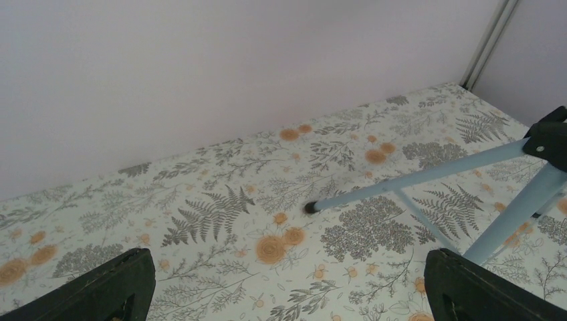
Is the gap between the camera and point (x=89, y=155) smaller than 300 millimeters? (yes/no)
No
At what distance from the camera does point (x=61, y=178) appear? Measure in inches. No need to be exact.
Approx. 20 inches
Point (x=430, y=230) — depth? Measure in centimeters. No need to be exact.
Approx. 45 centimeters
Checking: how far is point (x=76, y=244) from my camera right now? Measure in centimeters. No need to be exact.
Approx. 43 centimeters
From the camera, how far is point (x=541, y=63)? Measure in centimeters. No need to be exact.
Approx. 64 centimeters
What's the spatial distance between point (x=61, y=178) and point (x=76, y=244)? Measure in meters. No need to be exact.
Approx. 0.14 meters
